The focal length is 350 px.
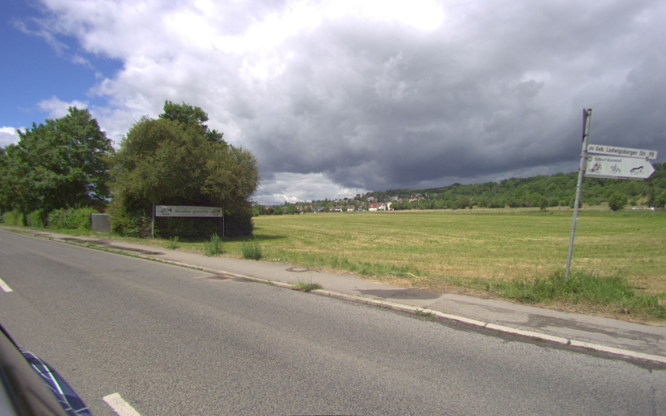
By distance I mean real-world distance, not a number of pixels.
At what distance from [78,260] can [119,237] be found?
13044 millimetres

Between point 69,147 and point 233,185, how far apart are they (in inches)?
1119

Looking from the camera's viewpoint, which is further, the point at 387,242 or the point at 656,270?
the point at 387,242

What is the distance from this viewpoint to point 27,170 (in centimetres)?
3879

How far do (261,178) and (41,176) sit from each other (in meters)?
28.9

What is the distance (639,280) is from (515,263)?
312 centimetres

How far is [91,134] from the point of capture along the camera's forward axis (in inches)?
1608

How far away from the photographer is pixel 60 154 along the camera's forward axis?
38510 mm

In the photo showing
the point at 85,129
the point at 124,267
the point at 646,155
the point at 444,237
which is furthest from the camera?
the point at 85,129

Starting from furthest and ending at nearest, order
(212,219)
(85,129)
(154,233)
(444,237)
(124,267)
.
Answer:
(85,129), (444,237), (212,219), (154,233), (124,267)

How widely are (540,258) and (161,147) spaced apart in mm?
20585

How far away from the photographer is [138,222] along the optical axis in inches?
894

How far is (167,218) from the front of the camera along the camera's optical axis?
22967 mm

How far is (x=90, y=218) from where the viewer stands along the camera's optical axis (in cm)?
3146

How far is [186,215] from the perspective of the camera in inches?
934

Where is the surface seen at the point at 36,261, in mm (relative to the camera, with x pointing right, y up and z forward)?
(-10115, -1861, 12038)

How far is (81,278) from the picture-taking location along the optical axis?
8686 millimetres

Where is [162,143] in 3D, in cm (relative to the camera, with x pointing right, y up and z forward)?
(-1105, 413, 2311)

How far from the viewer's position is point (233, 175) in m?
25.2

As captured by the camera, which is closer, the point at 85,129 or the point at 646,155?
the point at 646,155

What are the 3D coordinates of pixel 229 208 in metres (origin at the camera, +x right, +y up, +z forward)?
(-7.10, -0.11, 24.99)

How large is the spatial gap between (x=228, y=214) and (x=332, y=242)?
341 inches

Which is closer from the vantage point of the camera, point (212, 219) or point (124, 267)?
point (124, 267)
